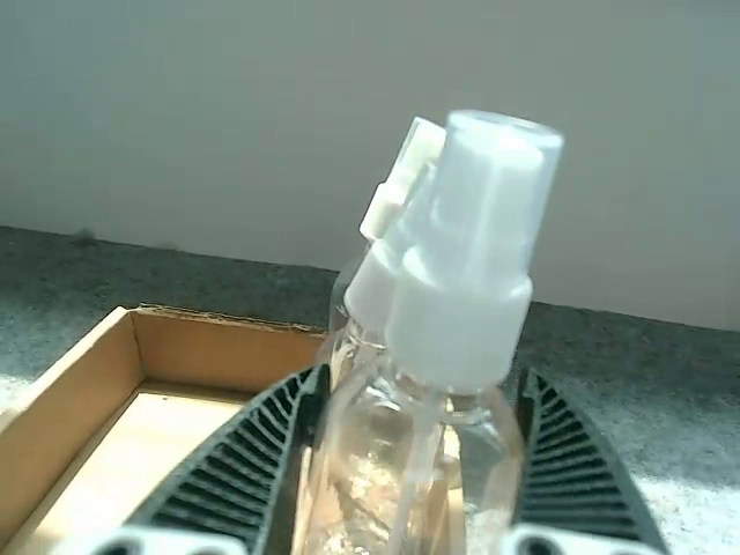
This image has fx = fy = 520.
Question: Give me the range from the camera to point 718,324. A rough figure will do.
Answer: ~37 centimetres

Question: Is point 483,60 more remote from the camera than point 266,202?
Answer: No

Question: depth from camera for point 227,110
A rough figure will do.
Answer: ~33 centimetres

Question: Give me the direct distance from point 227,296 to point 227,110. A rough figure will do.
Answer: ~12 centimetres

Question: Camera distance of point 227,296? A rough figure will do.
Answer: ~33 centimetres

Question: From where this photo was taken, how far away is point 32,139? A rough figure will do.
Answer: ~36 centimetres

